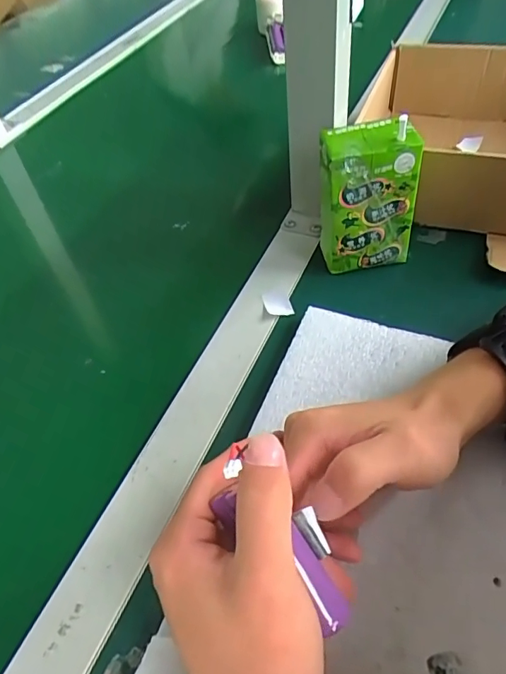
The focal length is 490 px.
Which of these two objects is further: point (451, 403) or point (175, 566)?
point (451, 403)

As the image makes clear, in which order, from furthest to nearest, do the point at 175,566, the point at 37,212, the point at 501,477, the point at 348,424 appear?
the point at 37,212, the point at 501,477, the point at 348,424, the point at 175,566

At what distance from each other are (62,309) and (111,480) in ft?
0.881

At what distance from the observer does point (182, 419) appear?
0.334m

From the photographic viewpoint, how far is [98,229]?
34.64 inches

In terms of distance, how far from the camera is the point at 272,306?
38.7 centimetres

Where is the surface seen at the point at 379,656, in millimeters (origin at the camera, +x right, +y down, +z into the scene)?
(59, 151, 230)

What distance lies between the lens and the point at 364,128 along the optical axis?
346 mm

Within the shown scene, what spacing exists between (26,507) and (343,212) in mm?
530

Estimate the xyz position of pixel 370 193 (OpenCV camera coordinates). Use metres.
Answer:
(0.085, -0.104, 0.354)

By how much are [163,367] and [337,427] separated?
0.746 meters

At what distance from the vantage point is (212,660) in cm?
17.9

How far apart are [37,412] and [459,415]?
551mm

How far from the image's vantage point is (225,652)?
17.7 centimetres

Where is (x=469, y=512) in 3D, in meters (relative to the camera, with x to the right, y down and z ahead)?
(0.121, 0.098, 0.272)

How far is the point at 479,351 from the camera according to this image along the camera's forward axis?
0.911 feet

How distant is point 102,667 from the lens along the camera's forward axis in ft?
0.812

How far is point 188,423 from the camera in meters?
0.333

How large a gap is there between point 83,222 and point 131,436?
41.3 centimetres

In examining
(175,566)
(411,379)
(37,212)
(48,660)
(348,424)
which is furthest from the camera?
(37,212)

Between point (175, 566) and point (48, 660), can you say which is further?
point (48, 660)

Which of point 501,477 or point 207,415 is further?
point 207,415

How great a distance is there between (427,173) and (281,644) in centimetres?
34.2
